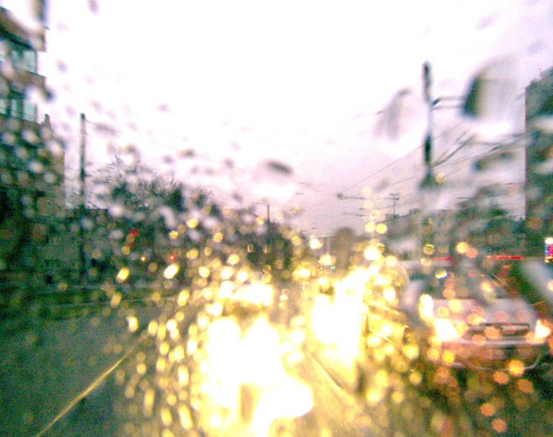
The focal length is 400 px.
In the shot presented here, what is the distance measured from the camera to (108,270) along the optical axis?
4778cm

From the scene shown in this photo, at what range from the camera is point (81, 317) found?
12162 millimetres

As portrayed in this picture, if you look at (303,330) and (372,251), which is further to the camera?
(372,251)

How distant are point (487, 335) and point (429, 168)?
9254 mm

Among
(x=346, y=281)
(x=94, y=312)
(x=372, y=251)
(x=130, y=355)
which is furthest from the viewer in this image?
(x=372, y=251)

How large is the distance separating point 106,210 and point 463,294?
22821mm

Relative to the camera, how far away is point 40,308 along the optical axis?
14.6m

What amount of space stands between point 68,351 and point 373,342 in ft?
19.5

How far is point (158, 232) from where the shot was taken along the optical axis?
24.0 metres

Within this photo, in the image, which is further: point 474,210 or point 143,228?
point 143,228

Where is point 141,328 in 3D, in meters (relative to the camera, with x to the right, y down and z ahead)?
(-3.86, 3.10, 10.57)

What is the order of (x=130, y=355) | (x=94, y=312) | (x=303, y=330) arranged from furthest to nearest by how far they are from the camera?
(x=94, y=312) → (x=303, y=330) → (x=130, y=355)

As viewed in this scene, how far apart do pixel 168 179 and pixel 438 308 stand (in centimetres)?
2158

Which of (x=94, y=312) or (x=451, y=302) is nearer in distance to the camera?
(x=451, y=302)

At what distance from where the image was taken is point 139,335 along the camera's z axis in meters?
9.44

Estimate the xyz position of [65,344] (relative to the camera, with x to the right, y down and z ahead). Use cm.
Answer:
(-463, 274, 793)

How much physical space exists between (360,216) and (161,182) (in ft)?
51.0

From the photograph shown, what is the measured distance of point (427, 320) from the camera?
5.94 m

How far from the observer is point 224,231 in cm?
5148

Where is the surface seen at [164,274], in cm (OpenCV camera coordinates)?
(-1441, 714, 4876)

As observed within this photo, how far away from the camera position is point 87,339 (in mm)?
8682

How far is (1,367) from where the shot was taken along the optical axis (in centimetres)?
585

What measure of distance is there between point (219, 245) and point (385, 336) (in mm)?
59180
